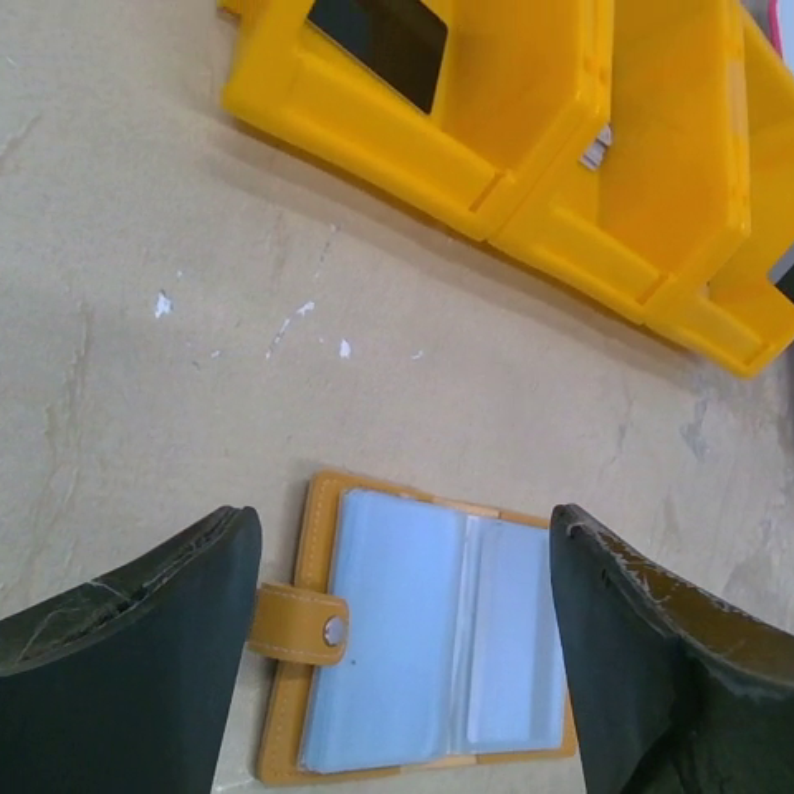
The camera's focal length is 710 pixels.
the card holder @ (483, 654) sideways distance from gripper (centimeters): right 2.6
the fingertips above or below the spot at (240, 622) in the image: above
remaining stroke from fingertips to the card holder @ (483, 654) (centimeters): 3.9
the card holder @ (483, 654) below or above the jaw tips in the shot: below
